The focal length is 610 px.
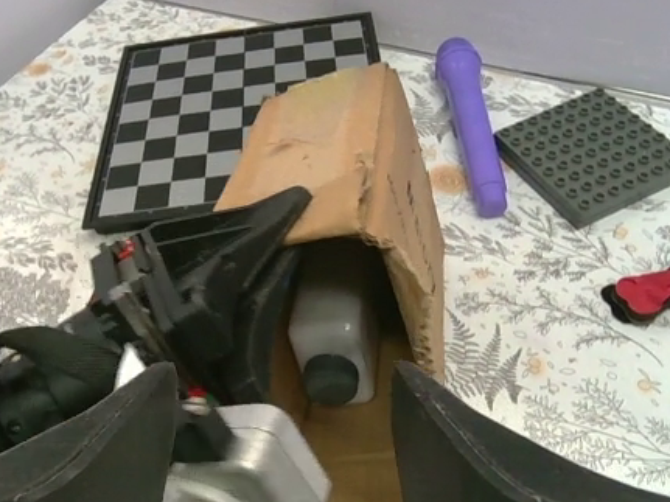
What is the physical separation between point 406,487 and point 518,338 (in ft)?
1.275

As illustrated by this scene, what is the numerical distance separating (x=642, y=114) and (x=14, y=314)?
651mm

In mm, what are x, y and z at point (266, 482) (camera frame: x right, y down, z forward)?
(-18, 60, 154)

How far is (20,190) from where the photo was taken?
657mm

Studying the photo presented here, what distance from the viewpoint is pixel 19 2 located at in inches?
32.76

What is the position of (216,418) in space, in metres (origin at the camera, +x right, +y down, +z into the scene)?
(-0.031, 0.044, 0.156)

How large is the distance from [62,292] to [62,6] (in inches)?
21.47

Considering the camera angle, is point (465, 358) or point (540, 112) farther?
point (540, 112)

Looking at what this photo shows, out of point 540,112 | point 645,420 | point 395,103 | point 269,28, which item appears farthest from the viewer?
point 269,28

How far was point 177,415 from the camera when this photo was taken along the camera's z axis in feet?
0.496

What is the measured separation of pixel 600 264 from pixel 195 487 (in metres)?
0.465

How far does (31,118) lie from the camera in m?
0.739

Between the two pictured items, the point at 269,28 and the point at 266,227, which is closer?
the point at 266,227

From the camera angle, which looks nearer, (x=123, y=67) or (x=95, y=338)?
(x=95, y=338)

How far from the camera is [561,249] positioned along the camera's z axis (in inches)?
21.62

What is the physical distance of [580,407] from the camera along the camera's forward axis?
1.491ft

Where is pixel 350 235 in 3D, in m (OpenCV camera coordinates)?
(0.006, -0.007, 0.273)

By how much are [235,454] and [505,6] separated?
664 mm

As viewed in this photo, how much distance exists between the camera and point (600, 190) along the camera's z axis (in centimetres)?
56.2

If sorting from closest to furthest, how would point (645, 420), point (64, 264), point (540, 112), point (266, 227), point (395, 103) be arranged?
point (266, 227) < point (395, 103) < point (645, 420) < point (64, 264) < point (540, 112)

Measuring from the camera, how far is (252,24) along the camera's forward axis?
843 millimetres

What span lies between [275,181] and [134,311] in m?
0.145

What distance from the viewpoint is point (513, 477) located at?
0.262 feet
